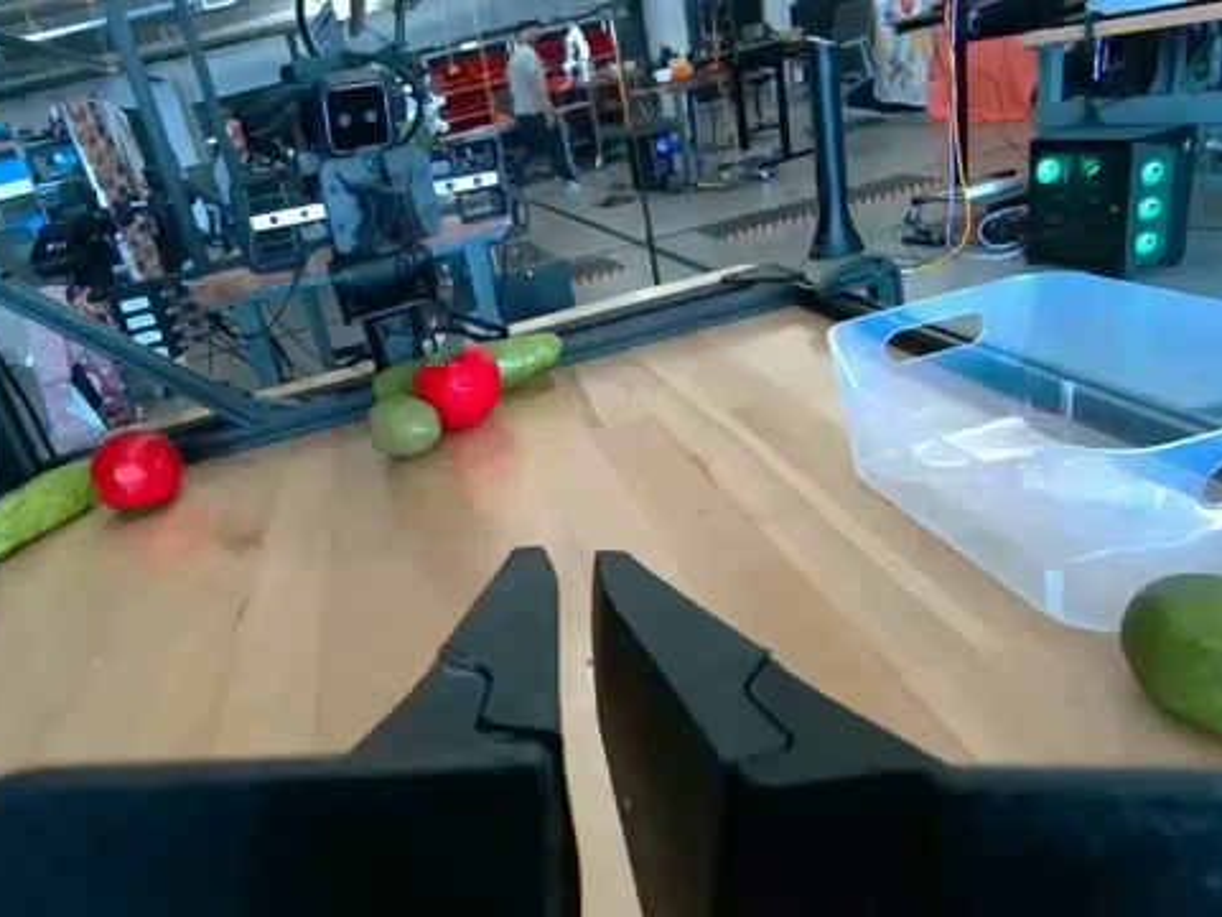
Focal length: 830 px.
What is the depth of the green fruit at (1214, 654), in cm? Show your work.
Physical size ≈ 5.1 cm
Edge pixels: (1214, 574), (1214, 734)
Size in pixels = 734 - 574 = 160 px
Distance = focal length × physical size / size in pixels = 830 × 5.1 / 160 = 26.5 cm
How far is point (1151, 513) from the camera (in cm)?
28.1
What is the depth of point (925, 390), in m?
0.457
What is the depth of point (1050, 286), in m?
0.437
